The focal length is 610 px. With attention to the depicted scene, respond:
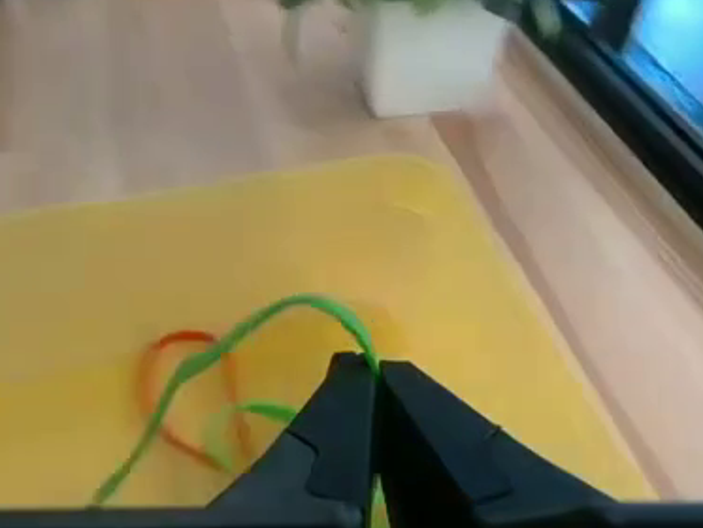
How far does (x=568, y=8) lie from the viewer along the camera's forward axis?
385 millimetres

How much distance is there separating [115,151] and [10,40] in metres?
0.125

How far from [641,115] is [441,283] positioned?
0.580ft

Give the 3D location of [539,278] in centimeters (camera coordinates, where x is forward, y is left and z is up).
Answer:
(25.9, -7.9, -0.6)

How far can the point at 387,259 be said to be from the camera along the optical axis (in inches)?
8.83

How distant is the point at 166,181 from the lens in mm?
277

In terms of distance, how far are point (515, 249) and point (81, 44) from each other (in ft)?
0.881

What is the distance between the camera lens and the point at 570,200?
0.296 m

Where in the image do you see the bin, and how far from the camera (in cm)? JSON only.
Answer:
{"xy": [10, 364], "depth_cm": 20.2}

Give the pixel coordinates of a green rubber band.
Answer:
(266, 313)

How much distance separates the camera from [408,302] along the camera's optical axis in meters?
0.235

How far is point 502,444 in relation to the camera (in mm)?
72

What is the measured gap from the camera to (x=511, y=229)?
277 millimetres

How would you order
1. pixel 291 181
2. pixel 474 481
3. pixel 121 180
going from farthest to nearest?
pixel 121 180 > pixel 291 181 > pixel 474 481

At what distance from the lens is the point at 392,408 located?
0.085 meters

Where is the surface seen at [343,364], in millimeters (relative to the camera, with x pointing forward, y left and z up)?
(100, 1, -16)

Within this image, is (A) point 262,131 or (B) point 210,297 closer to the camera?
(B) point 210,297

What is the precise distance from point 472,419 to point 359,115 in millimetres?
261

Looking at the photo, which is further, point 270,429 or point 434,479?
point 270,429
